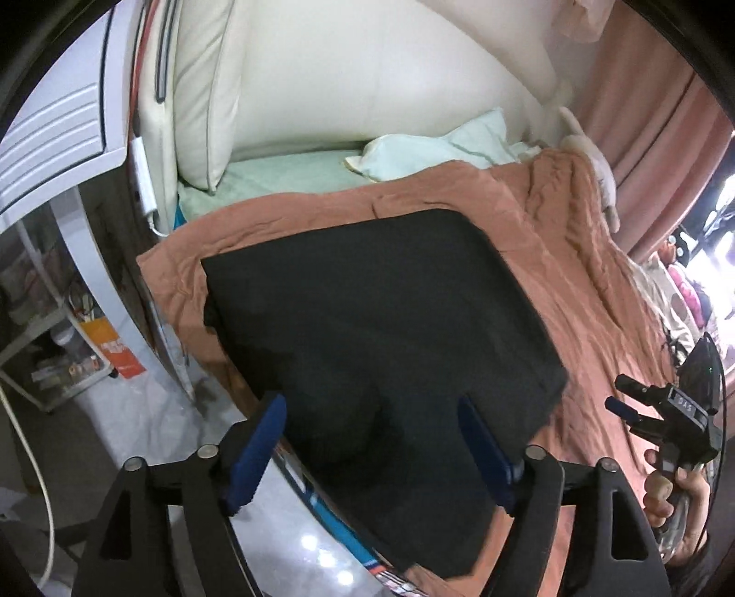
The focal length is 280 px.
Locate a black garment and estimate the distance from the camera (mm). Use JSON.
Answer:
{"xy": [377, 321], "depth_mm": 208}

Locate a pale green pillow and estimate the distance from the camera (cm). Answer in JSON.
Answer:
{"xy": [437, 147], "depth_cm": 54.3}

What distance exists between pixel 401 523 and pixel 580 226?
84.6 cm

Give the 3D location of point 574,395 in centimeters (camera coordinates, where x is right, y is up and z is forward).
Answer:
(30.6, -11.5, 32.9)

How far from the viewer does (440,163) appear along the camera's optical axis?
20.33 inches

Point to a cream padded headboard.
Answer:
[367,69]

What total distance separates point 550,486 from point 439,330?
181 millimetres

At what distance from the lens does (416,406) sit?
0.178 m

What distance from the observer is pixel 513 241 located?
19.00 inches

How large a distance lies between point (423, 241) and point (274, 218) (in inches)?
6.67

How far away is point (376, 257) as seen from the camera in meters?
0.253

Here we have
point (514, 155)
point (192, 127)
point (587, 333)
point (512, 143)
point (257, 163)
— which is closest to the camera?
point (192, 127)

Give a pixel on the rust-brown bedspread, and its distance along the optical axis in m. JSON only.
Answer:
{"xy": [579, 294], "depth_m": 0.554}

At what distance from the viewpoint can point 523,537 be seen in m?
0.040

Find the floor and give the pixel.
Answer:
[137, 436]

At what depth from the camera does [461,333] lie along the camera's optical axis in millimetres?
239

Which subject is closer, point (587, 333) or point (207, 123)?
point (207, 123)

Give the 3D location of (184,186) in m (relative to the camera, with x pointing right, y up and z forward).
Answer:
(-0.252, 0.181, 0.296)

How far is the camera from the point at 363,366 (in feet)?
0.594

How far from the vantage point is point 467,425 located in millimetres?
92

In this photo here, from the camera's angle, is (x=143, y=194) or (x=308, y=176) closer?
(x=143, y=194)

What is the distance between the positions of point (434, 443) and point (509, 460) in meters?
0.109
